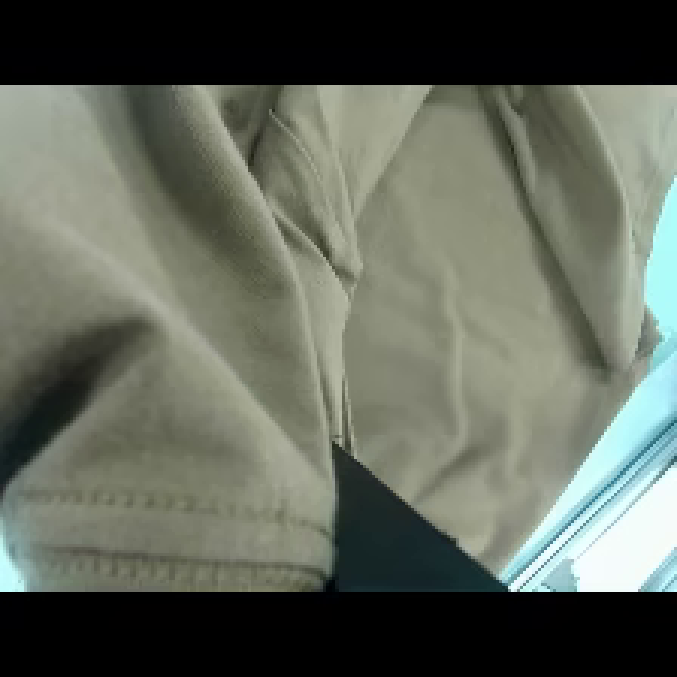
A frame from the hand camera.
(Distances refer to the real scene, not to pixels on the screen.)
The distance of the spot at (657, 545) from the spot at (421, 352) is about 30.9cm.
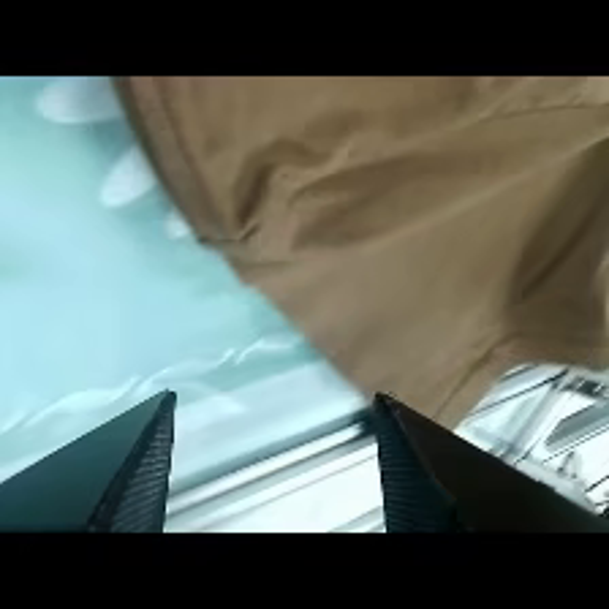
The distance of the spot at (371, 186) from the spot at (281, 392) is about 10.1cm.
